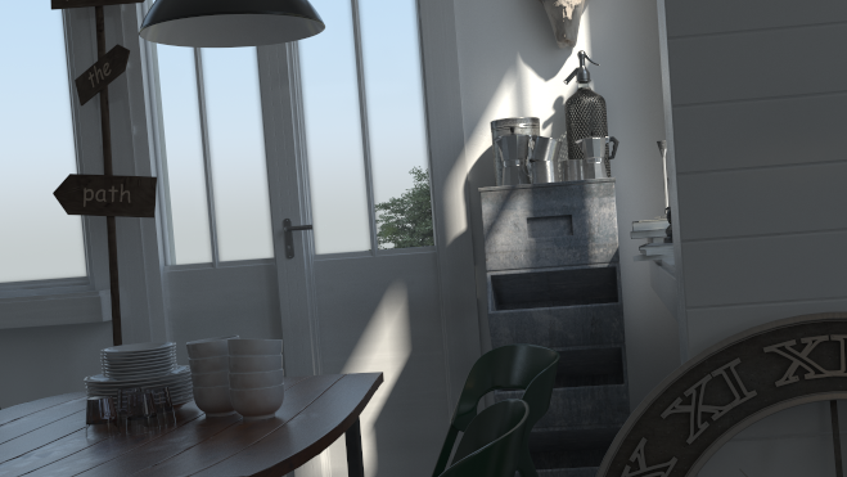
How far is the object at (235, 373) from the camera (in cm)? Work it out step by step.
Edge pixels: (192, 379), (284, 379)
True size ≈ 24.7 cm
Size in pixels = 284 - 192 = 92 px
Focal length ≈ 1140 px
Distance from the camera = focal length * true size / size in pixels = 1140 * 24.7 / 92 = 306.1 cm
